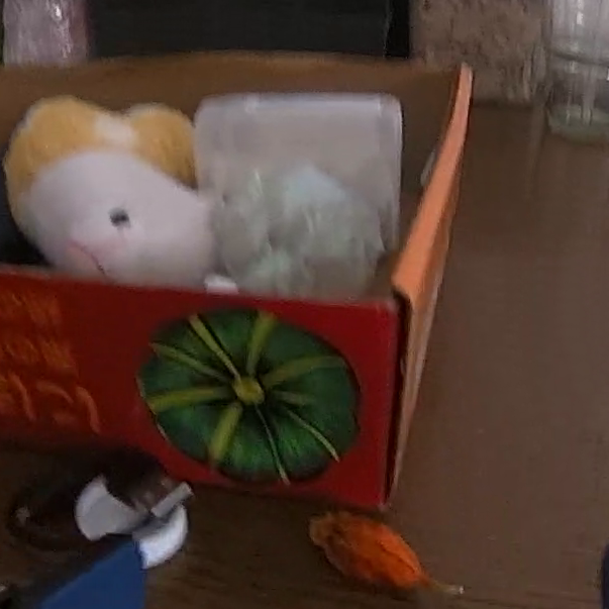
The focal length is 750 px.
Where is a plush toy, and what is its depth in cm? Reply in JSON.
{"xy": [102, 194], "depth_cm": 25.4}
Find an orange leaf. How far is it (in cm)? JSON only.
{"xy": [361, 545], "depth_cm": 19.2}
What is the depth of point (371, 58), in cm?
53.4
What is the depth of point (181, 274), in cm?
25.6
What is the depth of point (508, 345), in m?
0.286
